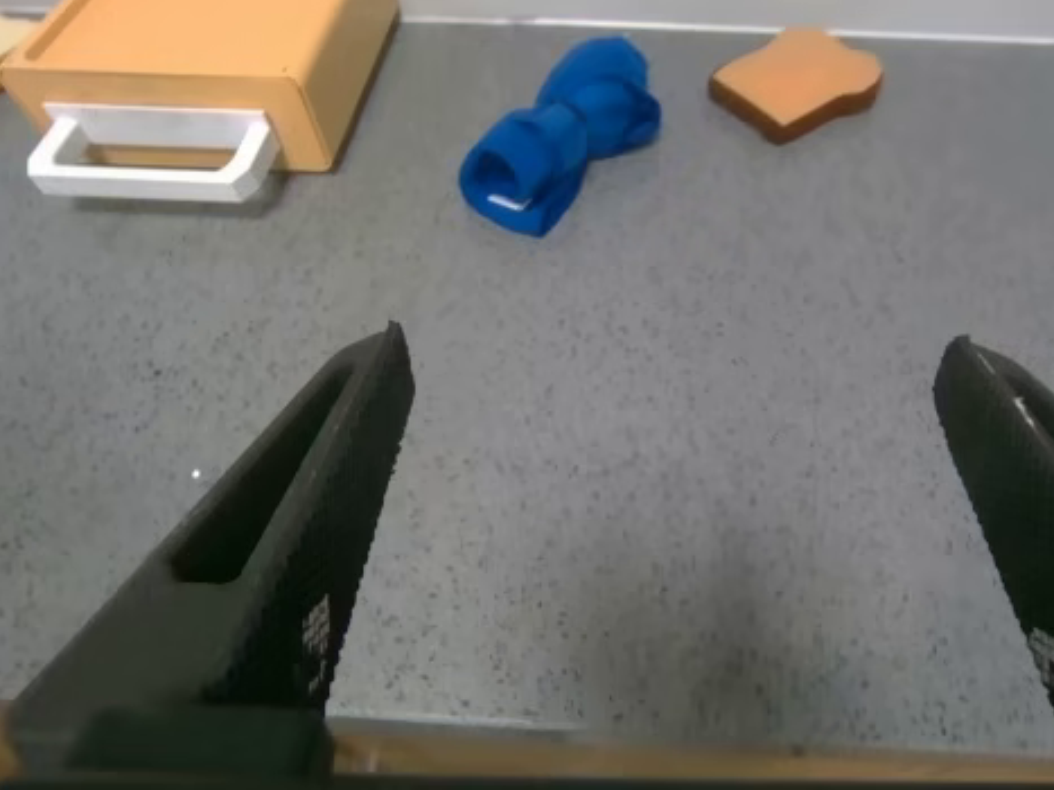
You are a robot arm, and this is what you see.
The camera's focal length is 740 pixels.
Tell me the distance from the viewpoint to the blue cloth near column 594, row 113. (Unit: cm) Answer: 49.8 cm.
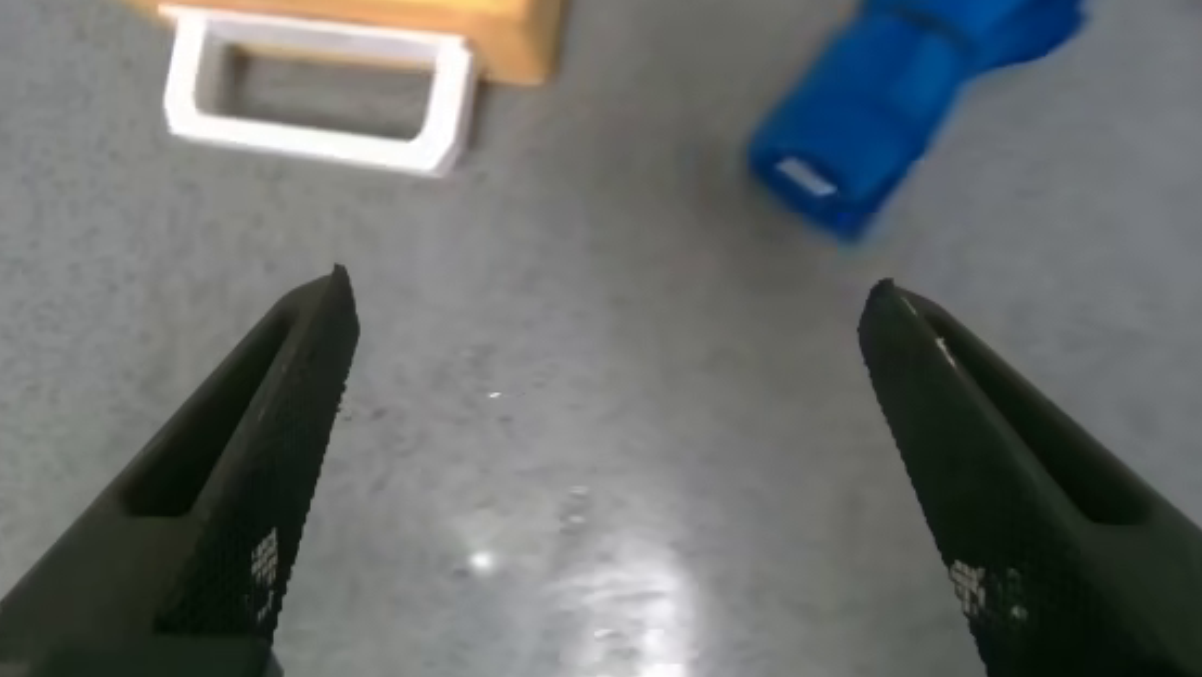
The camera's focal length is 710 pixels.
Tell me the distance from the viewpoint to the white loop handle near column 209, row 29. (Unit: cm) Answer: 33.1 cm.
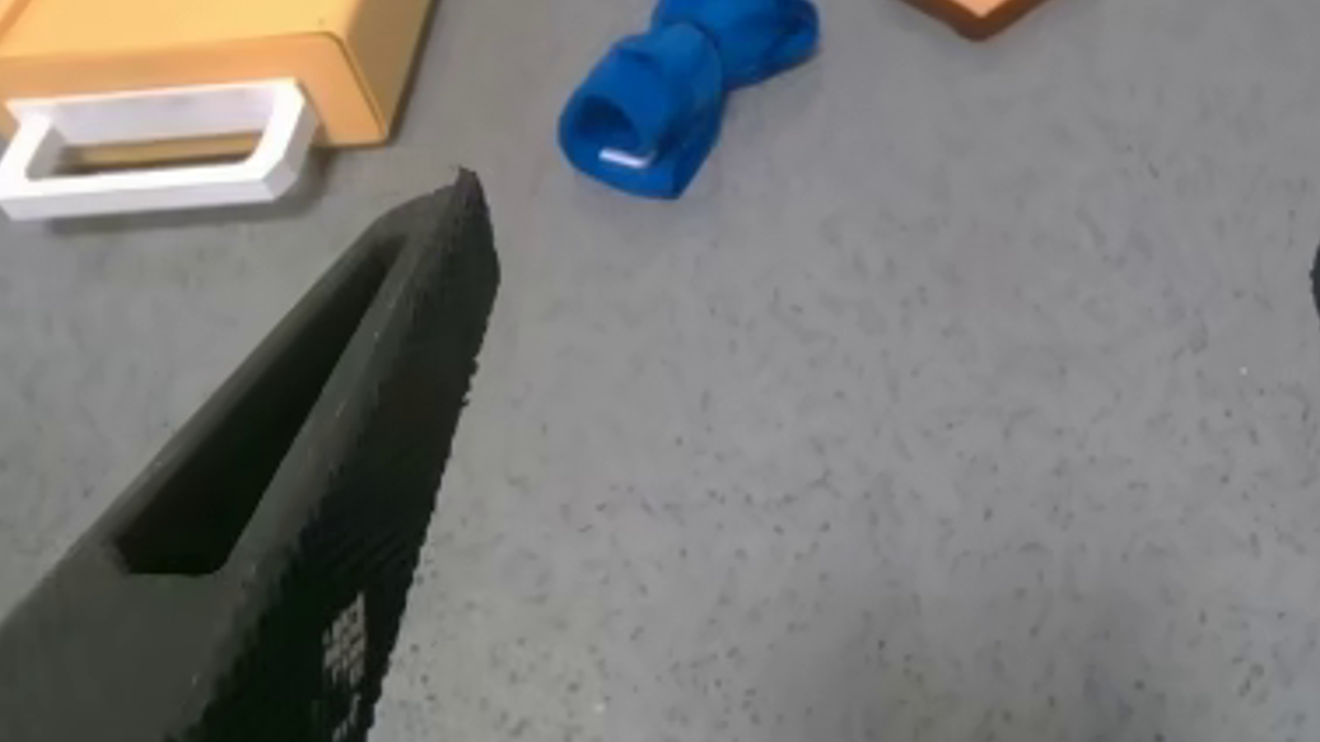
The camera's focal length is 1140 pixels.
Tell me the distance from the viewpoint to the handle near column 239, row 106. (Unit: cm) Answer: 56.6 cm.
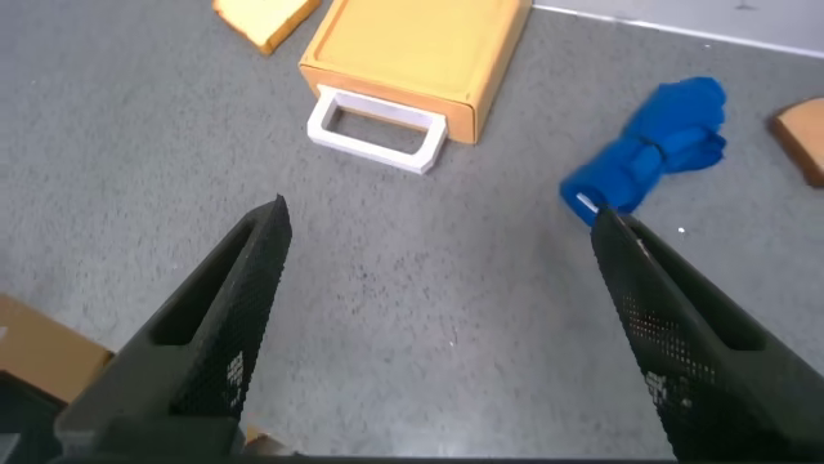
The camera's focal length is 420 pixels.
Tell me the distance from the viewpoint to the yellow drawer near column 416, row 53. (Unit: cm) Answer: 42.2 cm.
